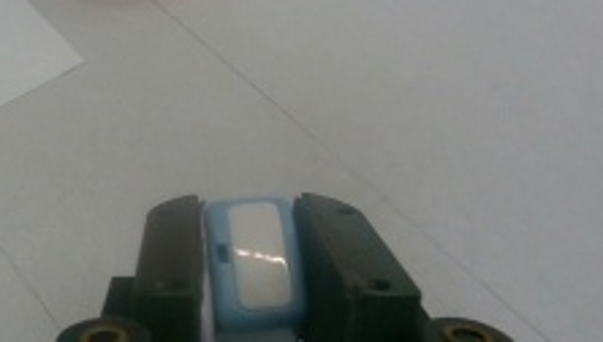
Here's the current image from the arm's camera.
From the camera, how far is the surface at [365, 39] (metres)?
=> It's about 0.211 m away.
Compute the depth of the surface at [577, 329] in camera coordinates. Report lengths in metres.
=> It's about 0.161 m away.
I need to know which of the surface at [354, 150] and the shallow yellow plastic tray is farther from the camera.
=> I don't see any shallow yellow plastic tray in this image.
